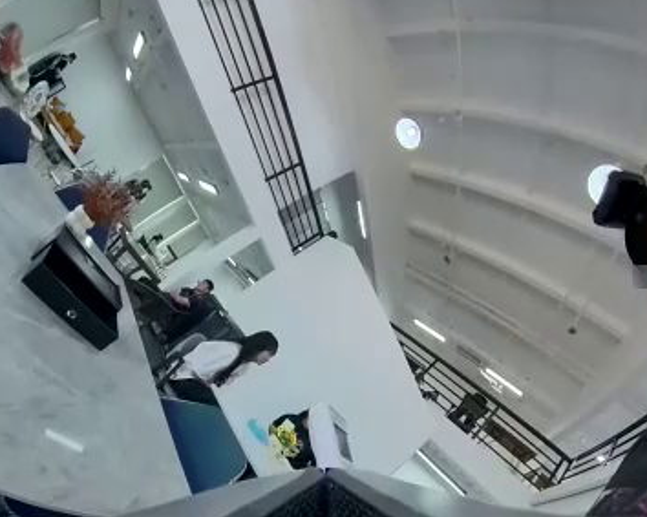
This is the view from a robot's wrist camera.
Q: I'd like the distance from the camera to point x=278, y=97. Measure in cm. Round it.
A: 428
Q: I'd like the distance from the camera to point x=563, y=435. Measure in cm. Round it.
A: 417
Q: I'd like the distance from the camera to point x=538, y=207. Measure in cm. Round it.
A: 415
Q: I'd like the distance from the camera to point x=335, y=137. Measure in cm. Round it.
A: 510
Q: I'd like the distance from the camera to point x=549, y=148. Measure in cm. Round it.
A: 366
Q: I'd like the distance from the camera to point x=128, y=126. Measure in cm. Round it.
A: 490
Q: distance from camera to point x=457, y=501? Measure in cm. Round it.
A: 6
